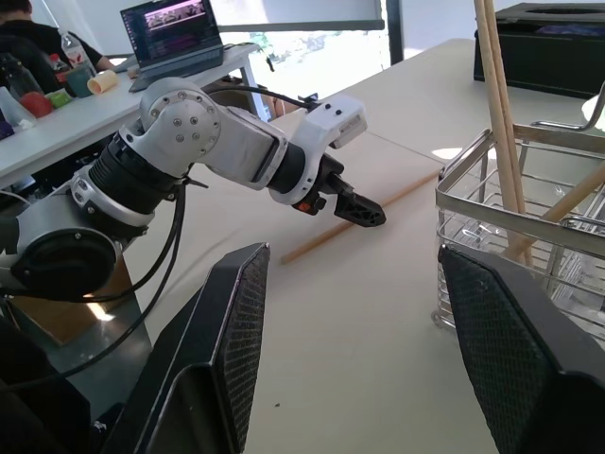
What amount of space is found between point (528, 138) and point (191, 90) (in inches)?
9.04

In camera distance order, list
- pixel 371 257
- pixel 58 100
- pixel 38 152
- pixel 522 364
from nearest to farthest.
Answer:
1. pixel 522 364
2. pixel 371 257
3. pixel 38 152
4. pixel 58 100

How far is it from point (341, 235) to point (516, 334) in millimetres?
340

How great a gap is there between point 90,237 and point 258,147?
0.15 meters

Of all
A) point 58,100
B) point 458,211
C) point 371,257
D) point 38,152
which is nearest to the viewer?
point 458,211

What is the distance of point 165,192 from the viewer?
0.29 m

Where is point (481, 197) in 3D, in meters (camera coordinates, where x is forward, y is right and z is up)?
(0.276, 0.135, 0.022)

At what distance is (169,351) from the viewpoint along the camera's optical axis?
61mm

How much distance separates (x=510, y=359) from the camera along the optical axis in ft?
0.22

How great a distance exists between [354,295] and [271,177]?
0.13 meters

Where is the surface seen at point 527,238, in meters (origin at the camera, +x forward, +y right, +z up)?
(0.221, 0.136, -0.007)

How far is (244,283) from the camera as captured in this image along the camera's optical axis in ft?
0.25

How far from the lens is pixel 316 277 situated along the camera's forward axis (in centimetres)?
36.7

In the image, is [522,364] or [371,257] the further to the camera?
[371,257]

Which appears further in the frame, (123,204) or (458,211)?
(123,204)

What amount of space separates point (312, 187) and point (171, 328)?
29.7 centimetres

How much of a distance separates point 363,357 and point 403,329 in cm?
4.1

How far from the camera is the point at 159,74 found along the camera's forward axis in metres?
1.30

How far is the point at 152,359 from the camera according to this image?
0.06 meters

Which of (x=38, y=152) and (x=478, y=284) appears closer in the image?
(x=478, y=284)

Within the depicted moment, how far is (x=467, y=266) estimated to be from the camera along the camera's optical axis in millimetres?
85

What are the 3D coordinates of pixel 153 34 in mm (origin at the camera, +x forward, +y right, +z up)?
(1319, -525, 690)

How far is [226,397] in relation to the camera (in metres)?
0.06
